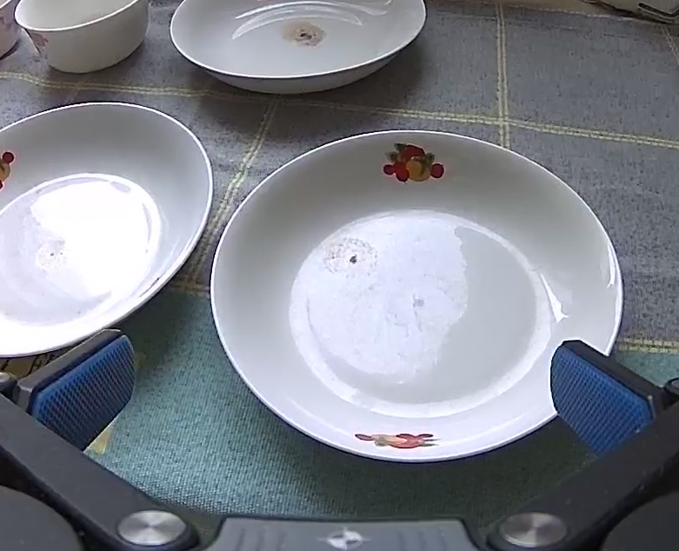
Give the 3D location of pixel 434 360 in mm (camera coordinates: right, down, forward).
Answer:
(41, 38, 283)

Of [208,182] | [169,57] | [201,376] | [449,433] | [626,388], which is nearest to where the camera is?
[626,388]

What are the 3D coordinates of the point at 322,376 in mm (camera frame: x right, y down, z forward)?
(-7, 44, 279)

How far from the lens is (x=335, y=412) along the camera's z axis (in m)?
0.26

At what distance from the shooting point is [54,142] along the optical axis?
1.219 feet

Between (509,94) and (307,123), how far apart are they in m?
0.14

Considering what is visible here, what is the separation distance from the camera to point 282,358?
0.914 feet

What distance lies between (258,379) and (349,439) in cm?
4.4

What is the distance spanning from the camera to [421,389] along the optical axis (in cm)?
27.5

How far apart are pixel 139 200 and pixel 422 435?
207 mm

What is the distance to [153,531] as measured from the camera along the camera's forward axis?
5.8 centimetres

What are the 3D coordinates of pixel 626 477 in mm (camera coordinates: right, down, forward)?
(32, 24, 66)

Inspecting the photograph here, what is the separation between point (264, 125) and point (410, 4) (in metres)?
0.15

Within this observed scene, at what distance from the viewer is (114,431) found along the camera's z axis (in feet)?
0.89

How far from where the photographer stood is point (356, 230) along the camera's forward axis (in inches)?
13.04

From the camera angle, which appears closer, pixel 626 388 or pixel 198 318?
pixel 626 388

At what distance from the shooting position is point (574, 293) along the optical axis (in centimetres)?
28.6

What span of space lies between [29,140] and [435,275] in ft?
0.86

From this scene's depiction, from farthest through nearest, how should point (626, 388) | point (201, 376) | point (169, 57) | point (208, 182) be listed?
point (169, 57)
point (208, 182)
point (201, 376)
point (626, 388)

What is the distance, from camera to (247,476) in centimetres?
25.9

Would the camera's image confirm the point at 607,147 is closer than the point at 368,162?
No

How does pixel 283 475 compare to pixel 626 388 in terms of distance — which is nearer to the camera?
pixel 626 388

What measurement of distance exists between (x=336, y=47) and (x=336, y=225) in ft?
0.59
